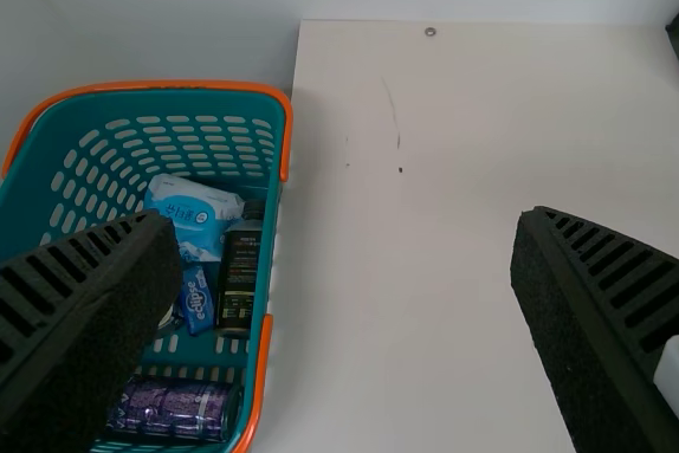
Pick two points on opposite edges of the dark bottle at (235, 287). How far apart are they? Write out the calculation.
Physical span: about 16.2 cm
Opposite edges: (230, 334), (246, 202)
Span in the image = sqrt((246 - 230)^2 + (334 - 202)^2) = 133 px
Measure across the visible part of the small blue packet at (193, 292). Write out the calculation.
Physical span: about 7.9 cm
Opposite edges: (188, 268), (202, 330)
Span in the image = sqrt((202 - 188)^2 + (330 - 268)^2) = 64 px
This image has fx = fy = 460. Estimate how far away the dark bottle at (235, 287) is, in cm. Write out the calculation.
Distance = focal length * physical span / span in the image = 460 * 16.2 / 133 = 56.0 cm
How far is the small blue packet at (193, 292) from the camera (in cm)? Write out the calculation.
Distance = focal length * physical span / span in the image = 460 * 7.9 / 64 = 56.8 cm
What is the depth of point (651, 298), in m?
0.079
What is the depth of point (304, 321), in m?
0.430
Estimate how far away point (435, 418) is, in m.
0.391
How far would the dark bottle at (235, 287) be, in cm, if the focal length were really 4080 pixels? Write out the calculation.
Distance = focal length * physical span / span in the image = 4080 * 16.2 / 133 = 497.0 cm
